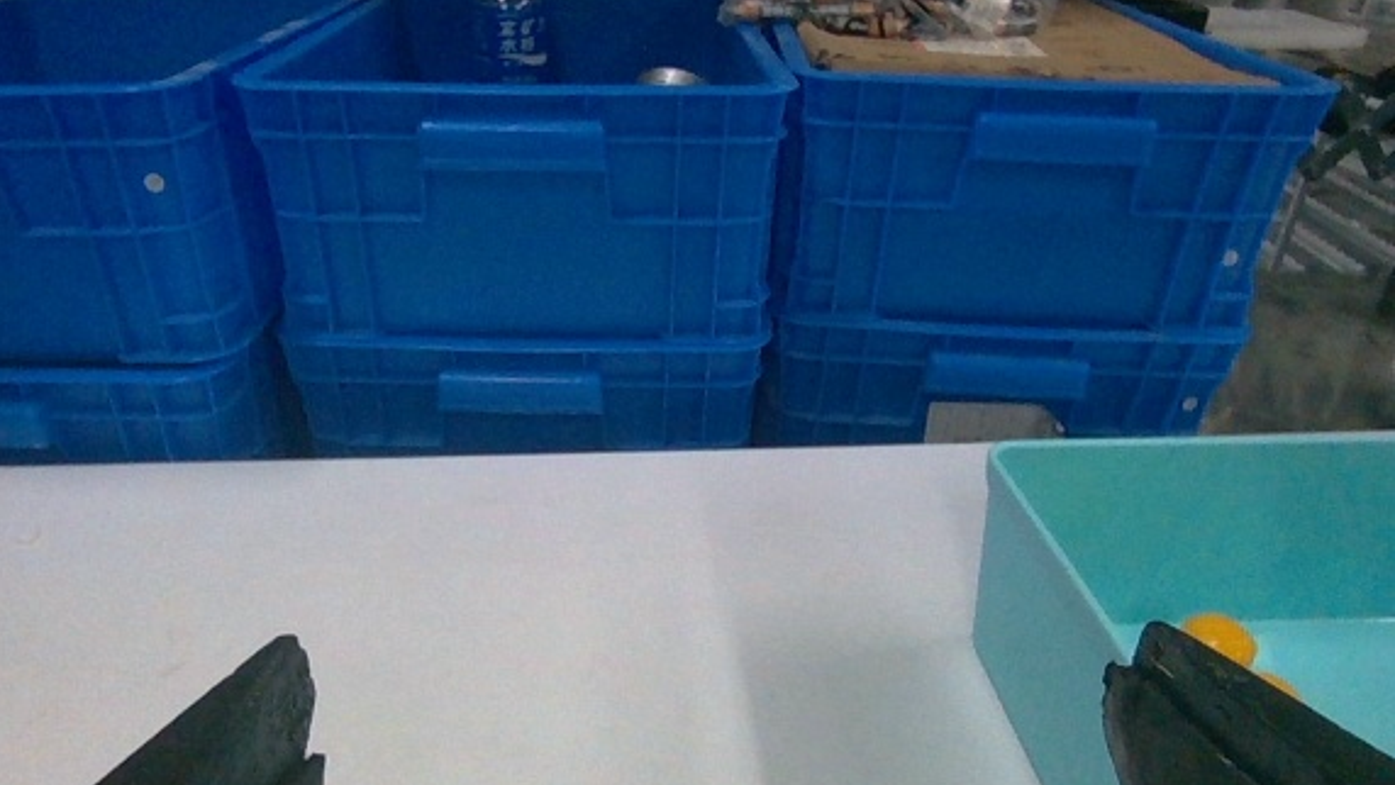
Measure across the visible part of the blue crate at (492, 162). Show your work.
Real size ≈ 28.7 cm
Edges: (263, 160), (773, 165)
Size in the image = √((773 - 263)² + (165 - 160)²) = 510 px
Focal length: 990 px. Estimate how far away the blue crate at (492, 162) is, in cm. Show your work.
Depth = focal length × real size / size in the image = 990 × 28.7 / 510 = 55.7 cm
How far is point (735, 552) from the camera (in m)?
0.513
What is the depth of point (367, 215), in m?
0.570
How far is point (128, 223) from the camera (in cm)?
52.8
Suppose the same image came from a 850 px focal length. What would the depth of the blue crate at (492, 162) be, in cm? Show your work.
Depth = focal length × real size / size in the image = 850 × 28.7 / 510 = 47.8 cm
